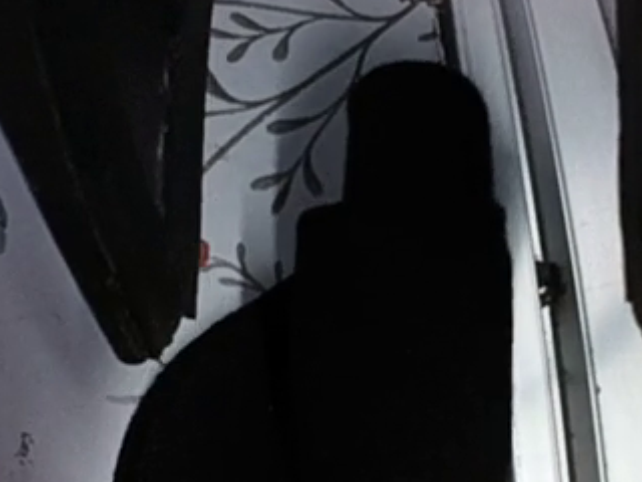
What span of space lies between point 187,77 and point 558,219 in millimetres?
78

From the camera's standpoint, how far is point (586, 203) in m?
0.133

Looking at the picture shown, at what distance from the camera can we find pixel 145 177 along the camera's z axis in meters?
0.082

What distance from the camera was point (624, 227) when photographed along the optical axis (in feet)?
0.281

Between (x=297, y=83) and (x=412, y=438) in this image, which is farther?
(x=297, y=83)

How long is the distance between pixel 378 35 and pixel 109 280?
0.091 m

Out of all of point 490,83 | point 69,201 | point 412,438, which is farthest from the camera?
point 490,83

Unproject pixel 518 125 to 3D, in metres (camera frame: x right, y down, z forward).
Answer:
(0.041, -0.024, 0.138)

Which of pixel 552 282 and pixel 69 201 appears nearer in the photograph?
pixel 69 201

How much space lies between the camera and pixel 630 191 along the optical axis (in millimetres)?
84

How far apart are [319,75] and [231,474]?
0.080 metres

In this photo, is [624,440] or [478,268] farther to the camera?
[624,440]

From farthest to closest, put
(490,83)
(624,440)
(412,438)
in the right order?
(490,83) > (624,440) > (412,438)

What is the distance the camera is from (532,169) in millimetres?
134

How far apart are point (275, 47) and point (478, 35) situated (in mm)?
45

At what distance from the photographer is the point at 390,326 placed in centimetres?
9.3

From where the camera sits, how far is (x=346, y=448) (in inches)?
3.49

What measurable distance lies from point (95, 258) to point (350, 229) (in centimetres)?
3.8

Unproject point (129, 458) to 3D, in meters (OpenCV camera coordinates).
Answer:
(-0.030, 0.034, 0.101)

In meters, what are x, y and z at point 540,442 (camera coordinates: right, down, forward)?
(0.039, 0.036, 0.114)

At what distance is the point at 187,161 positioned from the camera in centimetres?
9.5

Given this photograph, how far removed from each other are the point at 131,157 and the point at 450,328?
0.157 ft

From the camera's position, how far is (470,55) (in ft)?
0.467
